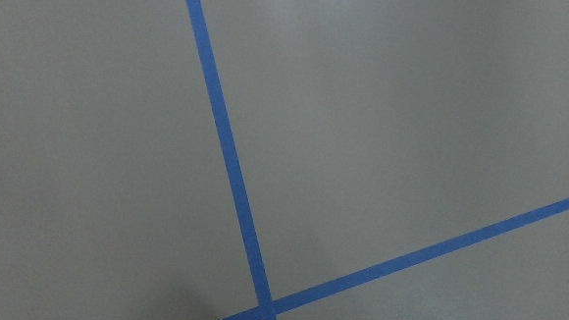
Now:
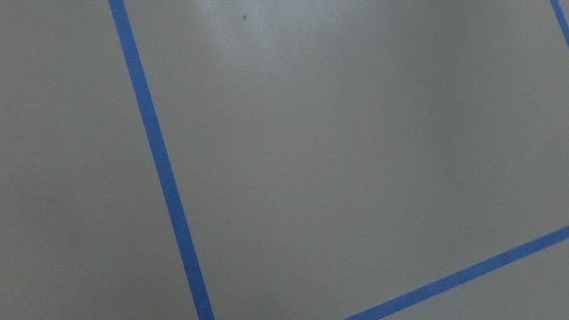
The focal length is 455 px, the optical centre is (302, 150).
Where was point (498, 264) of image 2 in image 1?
[520, 223]
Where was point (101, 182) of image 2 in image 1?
[158, 114]
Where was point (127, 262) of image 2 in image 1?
[180, 194]
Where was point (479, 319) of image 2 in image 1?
[500, 272]
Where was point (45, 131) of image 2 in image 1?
[105, 59]
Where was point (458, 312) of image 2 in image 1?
[482, 265]
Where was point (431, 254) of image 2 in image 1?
[461, 209]
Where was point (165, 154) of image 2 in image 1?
[220, 93]
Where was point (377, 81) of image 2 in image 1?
[421, 40]
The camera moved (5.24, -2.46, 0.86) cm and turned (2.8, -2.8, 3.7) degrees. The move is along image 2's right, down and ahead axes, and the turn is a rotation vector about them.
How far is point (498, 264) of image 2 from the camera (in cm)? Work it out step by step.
Match in image 1: (520, 223)
Lens distortion: small
Corrected for the turn = (520, 223) rotated by (-2.8, 2.8, -3.7) degrees = (555, 233)
Disparity in x = 555 − 498 = 57 px
Pixels from centre = 555 − 302 = 253 px
Depth = (focal length × move right − pixels from centre × move ahead) ÷ disparity = (455 × 5.24 − 253 × 0.86) ÷ 57 = (2384.2 − 217.58) ÷ 57 = 2166.62 ÷ 57 = 38.0 cm
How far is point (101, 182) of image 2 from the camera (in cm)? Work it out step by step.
Match in image 1: (158, 114)
Lens distortion: small
Corrected for the turn = (158, 114) rotated by (-2.8, 2.8, -3.7) degrees = (181, 145)
Disparity in x = 181 − 101 = 80 px
Pixels from centre = 181 − 302 = -121 px
Depth = (focal length × move right − pixels from centre × move ahead) ÷ disparity = (455 × 5.24 − (-121) × 0.86) ÷ 80 = (2384.2 − (-104.06)) ÷ 80 = 2488.26 ÷ 80 = 31.1 cm
